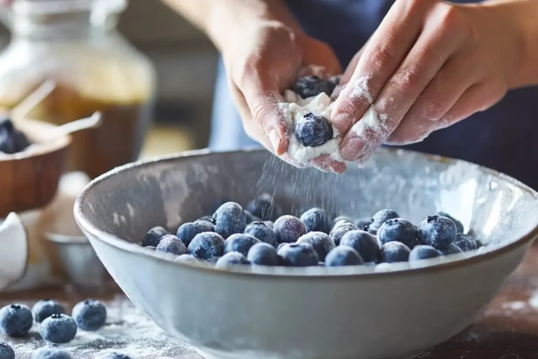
Q1. Estimate depth: the blueberry seen at (x=297, y=255).
Options: 82 centimeters | 42 centimeters
A1. 42 centimeters

Q2. How far is the flour-dusted blueberry seen at (x=362, y=244) from me, looking through this camera?
Options: 44 centimeters | 20 centimeters | 94 centimeters
A2. 44 centimeters

Q3. Quick one: depth of the pile of blueberry seen at (x=308, y=237)?
Options: 21 centimeters | 45 centimeters
A3. 45 centimeters

